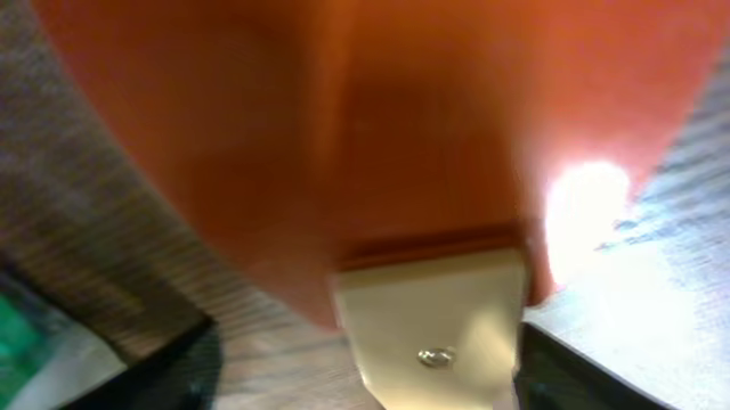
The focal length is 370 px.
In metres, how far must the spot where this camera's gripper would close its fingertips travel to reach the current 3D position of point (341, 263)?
0.03

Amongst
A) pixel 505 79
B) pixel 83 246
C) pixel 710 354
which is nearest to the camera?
pixel 505 79

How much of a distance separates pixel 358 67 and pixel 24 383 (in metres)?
0.09

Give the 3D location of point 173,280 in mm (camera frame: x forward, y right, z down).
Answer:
(87, -44, 18)

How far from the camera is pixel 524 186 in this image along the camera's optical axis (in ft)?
0.24

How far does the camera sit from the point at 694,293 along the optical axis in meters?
0.09

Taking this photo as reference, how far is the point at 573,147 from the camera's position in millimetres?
68

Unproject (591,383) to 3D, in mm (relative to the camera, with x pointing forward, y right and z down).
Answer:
(62, 39, 31)

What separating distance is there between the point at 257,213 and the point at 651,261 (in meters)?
0.09

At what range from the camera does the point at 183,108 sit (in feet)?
0.21

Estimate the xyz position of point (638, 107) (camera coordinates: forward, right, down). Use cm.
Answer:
(6.5, 4.9, -1.7)

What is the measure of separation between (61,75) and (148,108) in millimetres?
16

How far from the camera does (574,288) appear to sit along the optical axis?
8.9 centimetres

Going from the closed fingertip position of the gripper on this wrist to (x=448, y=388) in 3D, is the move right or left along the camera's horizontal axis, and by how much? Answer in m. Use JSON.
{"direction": "right", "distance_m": 0.021}

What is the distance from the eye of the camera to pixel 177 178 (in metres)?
0.07

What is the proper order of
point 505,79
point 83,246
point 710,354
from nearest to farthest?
point 505,79 → point 83,246 → point 710,354

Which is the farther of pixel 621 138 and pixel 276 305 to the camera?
pixel 276 305

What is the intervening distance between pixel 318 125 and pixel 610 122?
5.2 centimetres

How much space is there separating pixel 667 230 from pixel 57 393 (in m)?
0.14

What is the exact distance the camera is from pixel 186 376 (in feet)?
0.25

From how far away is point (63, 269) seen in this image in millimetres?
85

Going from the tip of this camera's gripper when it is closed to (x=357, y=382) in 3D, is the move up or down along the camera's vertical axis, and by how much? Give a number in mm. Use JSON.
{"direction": "down", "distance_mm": 18}

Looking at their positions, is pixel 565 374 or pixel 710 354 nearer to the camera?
pixel 565 374

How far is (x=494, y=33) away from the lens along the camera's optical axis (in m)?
0.06

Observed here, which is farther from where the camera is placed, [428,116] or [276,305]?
[276,305]

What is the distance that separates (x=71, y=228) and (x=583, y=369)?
10.7cm

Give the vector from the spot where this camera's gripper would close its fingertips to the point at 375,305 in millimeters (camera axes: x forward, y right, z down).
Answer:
(-21, 3, -14)
